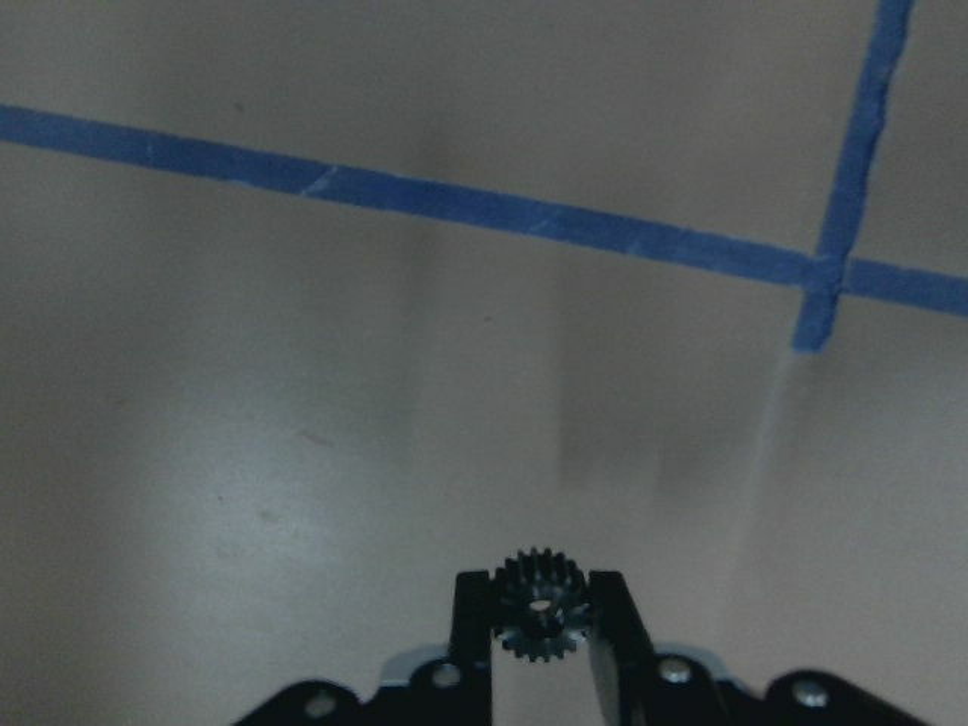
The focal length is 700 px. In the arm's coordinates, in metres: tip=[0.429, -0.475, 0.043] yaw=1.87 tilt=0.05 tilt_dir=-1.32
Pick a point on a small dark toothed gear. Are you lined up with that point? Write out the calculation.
Small dark toothed gear: at (542, 596)
Going straight down, the gripper lands at: (538, 616)
Error right in the image ~ 0.000 m
Error up in the image ~ 0.008 m
Image right, in the arm's axes = (cos(yaw), sin(yaw)) = (cos(1.87), sin(1.87)) = (-0.295, 0.956)
Image up, in the arm's axes = (-sin(yaw), cos(yaw)) = (-0.956, -0.295)
Move = error right * image right + error up * image up = 0.000 * (-0.295, 0.956) + 0.008 * (-0.956, -0.295) = (-0.008, -0.002) m
Target = tip + move = (0.429, -0.475) + (-0.008, -0.002) = (0.421, -0.477) m
Length of the move = sqrt((-0.008)**2 + (-0.002)**2) = 0.008 m
Lined up (within 0.02 m)? 0.008 < 0.02, so yes
